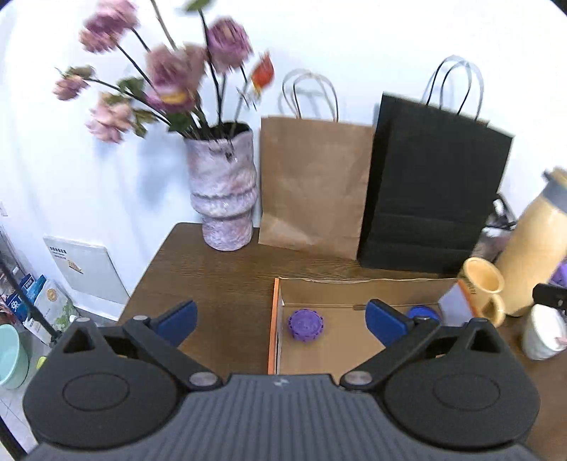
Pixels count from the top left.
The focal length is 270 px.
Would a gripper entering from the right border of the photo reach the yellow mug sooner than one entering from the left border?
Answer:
yes
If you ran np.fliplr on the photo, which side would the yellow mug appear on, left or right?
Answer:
left
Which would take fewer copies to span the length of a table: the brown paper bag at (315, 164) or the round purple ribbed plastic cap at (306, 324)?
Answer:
the brown paper bag
